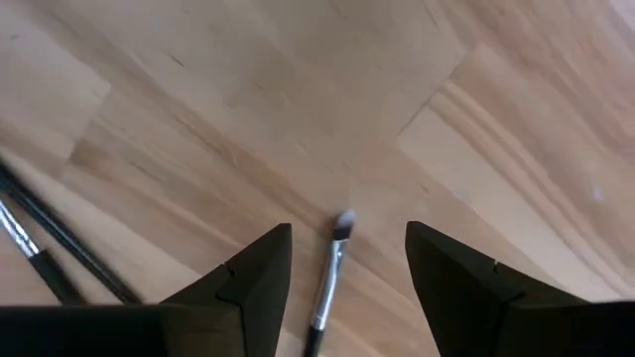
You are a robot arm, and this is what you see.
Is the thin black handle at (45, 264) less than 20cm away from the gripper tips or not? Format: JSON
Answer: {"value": true}
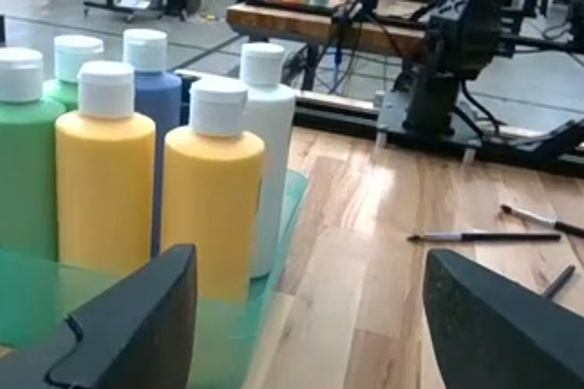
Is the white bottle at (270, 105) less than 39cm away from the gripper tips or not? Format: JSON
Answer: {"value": true}
